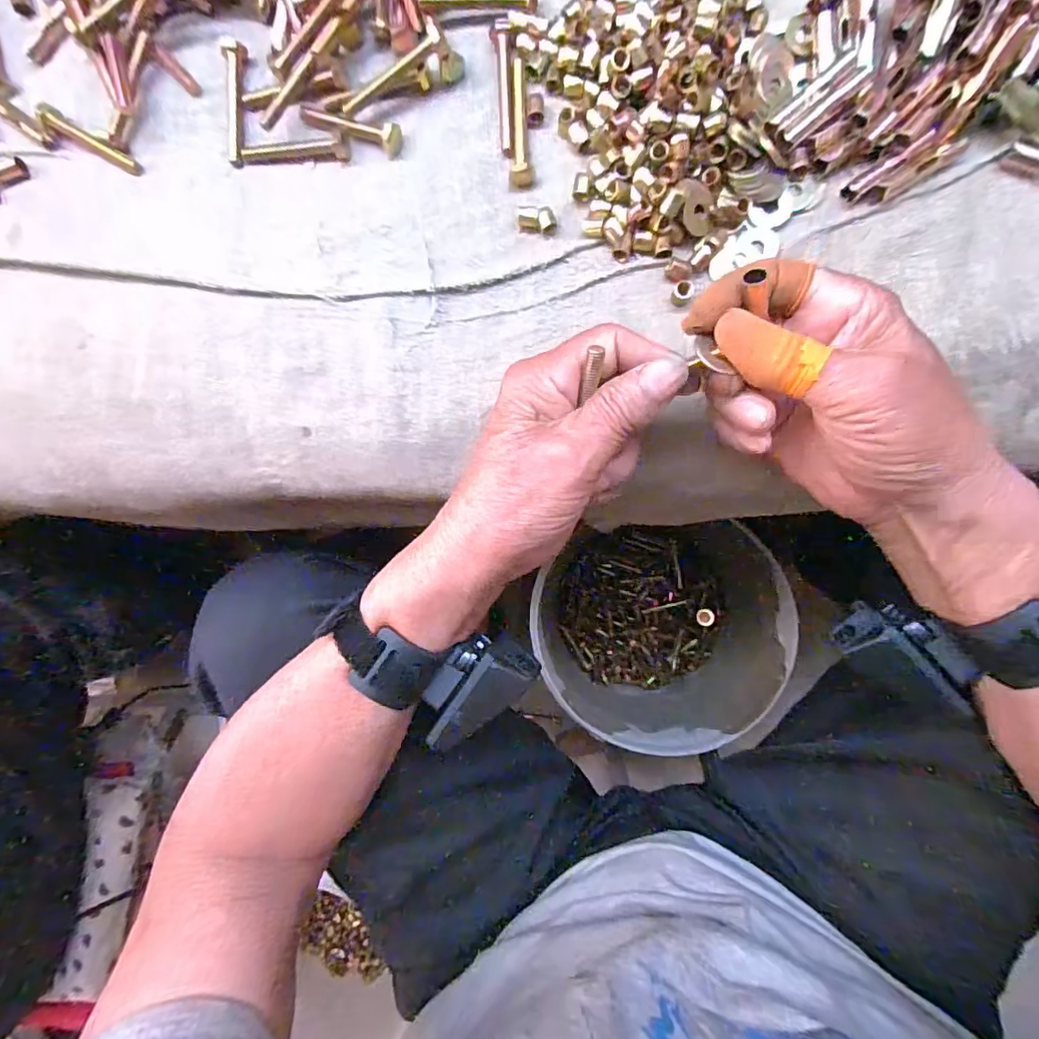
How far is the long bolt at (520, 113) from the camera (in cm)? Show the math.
Opposite edges: (521, 57), (521, 189)
Real span ≈ 7.3 cm
Span in the image = 189 - 57 = 132 px
Focal length ≈ 520 px
Distance from the camera = focal length * real span / span in the image = 520 * 7.3 / 132 = 28.8 cm
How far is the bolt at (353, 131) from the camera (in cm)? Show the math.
Opposite edges: (300, 107), (402, 146)
Real span ≈ 6.2 cm
Span in the image = sqrt((402 - 300)^2 + (146 - 107)^2) = 109 px
Distance from the camera = focal length * real span / span in the image = 520 * 6.2 / 109 = 29.6 cm
